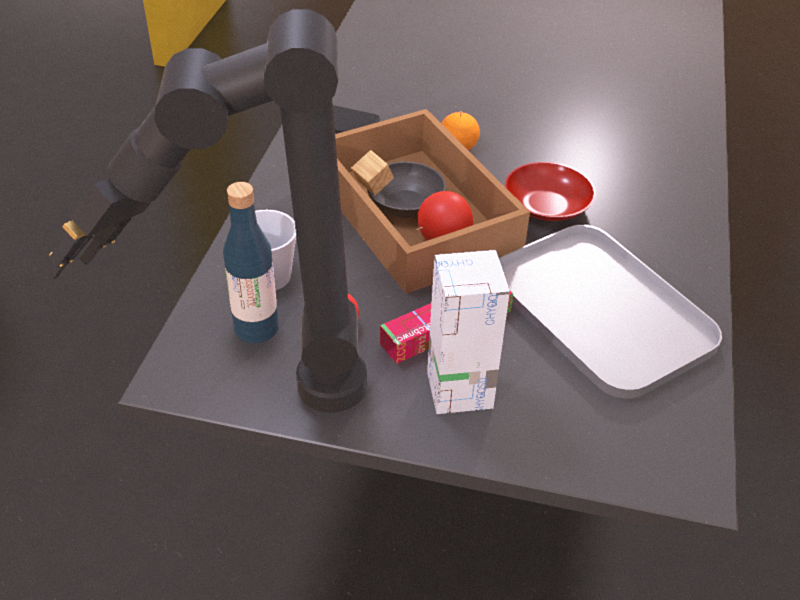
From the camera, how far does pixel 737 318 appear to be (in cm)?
240.2

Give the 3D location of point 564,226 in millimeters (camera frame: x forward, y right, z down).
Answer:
(1442, 251, -112)

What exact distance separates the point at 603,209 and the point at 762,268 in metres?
1.257

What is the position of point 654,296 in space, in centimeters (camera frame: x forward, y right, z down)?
(133.0, 35.9, -0.5)

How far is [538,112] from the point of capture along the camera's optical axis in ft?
5.482

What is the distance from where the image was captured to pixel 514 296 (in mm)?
1303

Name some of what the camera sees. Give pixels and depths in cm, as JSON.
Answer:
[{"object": "bottle", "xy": [249, 270], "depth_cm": 116.3}, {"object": "tray", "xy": [608, 311], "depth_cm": 130.6}]

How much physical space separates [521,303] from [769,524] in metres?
1.011

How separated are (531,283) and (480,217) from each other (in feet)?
0.527

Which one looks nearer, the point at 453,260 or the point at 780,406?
the point at 453,260

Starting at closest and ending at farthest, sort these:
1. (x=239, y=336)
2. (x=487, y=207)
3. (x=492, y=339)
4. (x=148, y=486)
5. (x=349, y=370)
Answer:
(x=492, y=339) → (x=349, y=370) → (x=239, y=336) → (x=487, y=207) → (x=148, y=486)

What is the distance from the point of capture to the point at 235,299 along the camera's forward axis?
120.4cm

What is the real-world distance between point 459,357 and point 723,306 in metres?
0.446

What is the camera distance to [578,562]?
1888 mm

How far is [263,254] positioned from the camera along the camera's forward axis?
3.814 ft

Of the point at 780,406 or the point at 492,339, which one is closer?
the point at 492,339

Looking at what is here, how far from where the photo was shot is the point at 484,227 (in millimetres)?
1319

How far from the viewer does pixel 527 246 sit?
1381 millimetres
